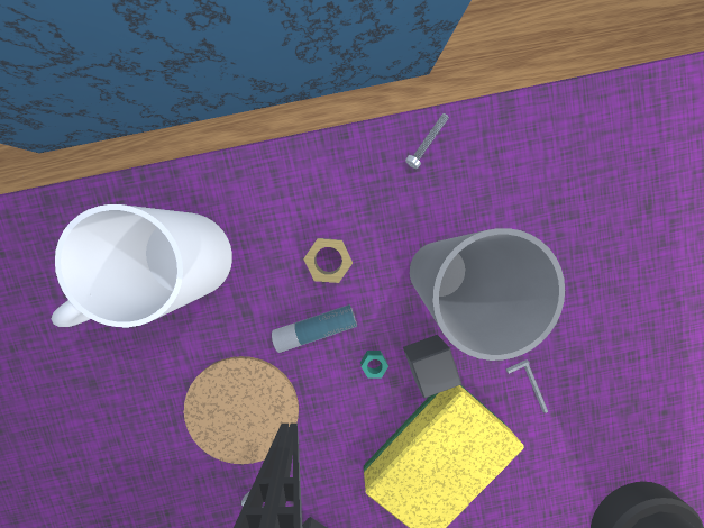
The sponge at (439, 461) lies at roughly 23 centimeters from the camera.
The real-world distance between the battery at (313, 328) and the coaster at (239, 408) is approximately 10 centimeters.
From the block at (432, 365) to the sponge at (439, 461) it is 8 centimeters.
Along the camera's viewing axis, the block at (432, 365) is 22 centimeters out.
From the lens, the nut at (317, 271) is about 23 centimeters away.
In this image, the depth of the cup at (491, 291) is roughly 21 centimeters.
distance from the nut at (317, 271) to the mug at (136, 264) is roughly 13 centimeters
The distance from the spot at pixel (656, 335) to the cup at (491, 291) is 18 centimeters.
